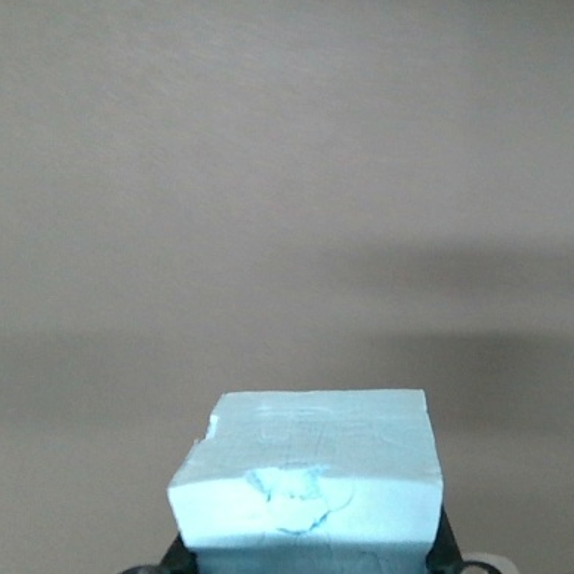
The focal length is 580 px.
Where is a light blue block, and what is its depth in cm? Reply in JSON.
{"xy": [305, 500], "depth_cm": 12.2}
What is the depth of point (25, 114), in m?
0.348
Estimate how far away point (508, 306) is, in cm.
38.1
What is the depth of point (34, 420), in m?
0.411
